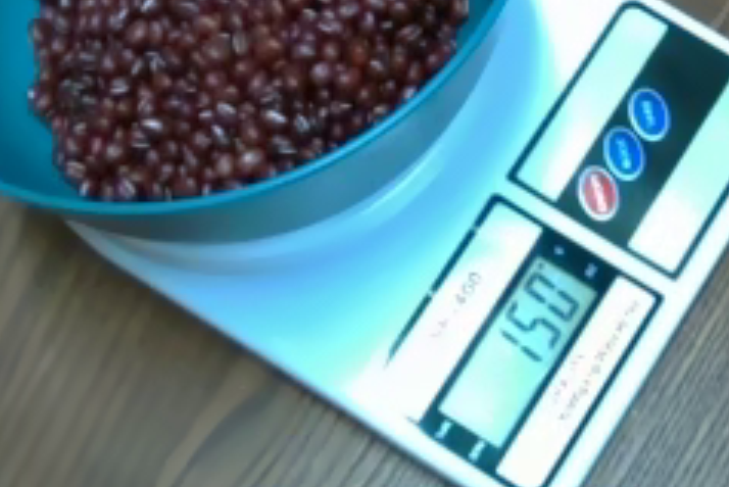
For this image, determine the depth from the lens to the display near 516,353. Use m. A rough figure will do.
It's 0.27 meters away.

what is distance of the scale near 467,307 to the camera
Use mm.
Depth: 276 millimeters.

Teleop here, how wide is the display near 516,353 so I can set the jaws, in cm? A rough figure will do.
I'd estimate 2 centimeters.

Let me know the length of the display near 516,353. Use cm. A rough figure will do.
I'd guess 5 centimeters.

